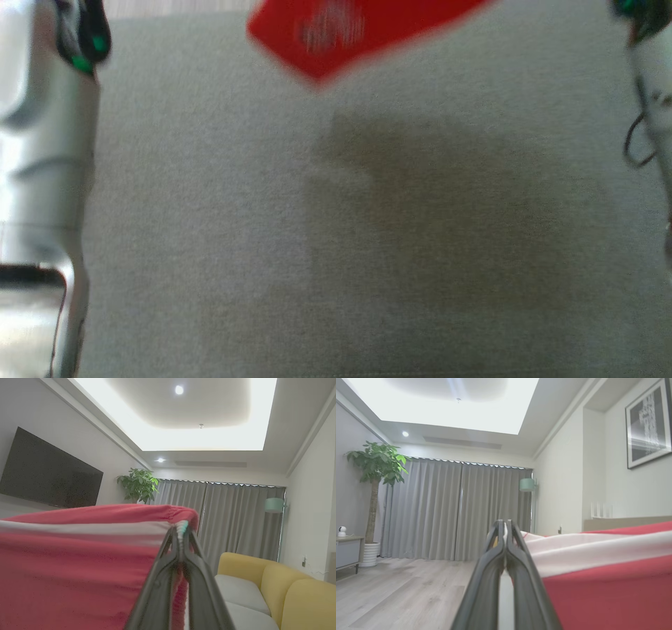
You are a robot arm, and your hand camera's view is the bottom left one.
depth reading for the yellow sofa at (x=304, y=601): 0.78 metres
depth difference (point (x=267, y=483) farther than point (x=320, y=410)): 1.55 metres
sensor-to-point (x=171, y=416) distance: 2.61 metres
